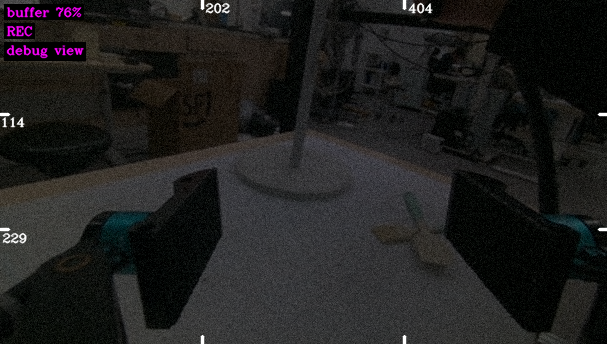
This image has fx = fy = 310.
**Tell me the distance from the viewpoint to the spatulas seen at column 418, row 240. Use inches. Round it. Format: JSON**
{"result_in": 15}

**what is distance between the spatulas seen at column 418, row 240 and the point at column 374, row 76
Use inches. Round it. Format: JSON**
{"result_in": 199}

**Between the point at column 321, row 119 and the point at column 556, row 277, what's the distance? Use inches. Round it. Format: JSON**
{"result_in": 142}

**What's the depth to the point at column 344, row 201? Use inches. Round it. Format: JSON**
{"result_in": 19}

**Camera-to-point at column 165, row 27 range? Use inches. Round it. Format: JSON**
{"result_in": 100}

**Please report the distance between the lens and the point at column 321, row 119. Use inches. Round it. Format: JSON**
{"result_in": 142}

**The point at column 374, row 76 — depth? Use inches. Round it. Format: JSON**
{"result_in": 199}

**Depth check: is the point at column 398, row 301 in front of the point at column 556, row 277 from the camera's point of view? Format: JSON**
{"result": false}

